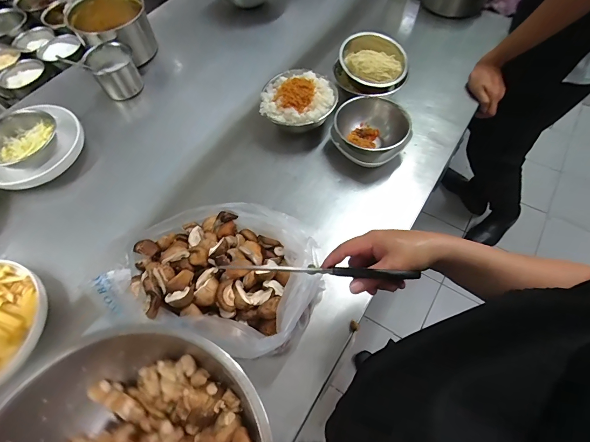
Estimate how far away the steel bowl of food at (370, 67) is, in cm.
72.2
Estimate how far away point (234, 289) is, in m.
0.49
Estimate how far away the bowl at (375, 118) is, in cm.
68.9
